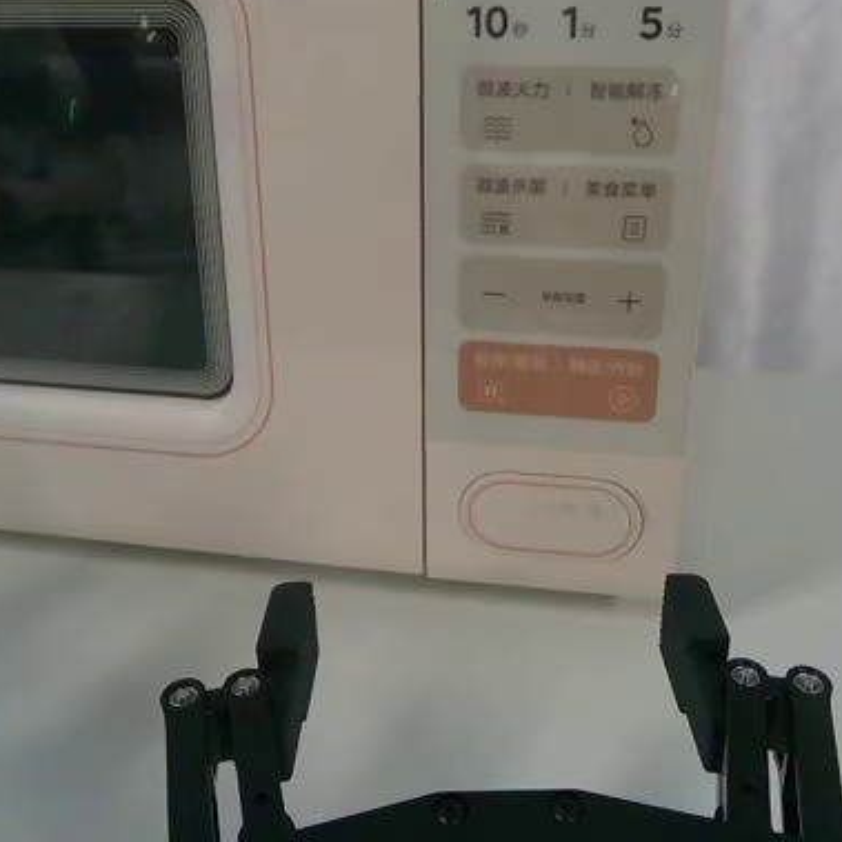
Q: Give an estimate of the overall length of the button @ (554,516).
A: I'd put the button @ (554,516) at 57 mm.
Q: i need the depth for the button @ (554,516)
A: Close to 276 mm.
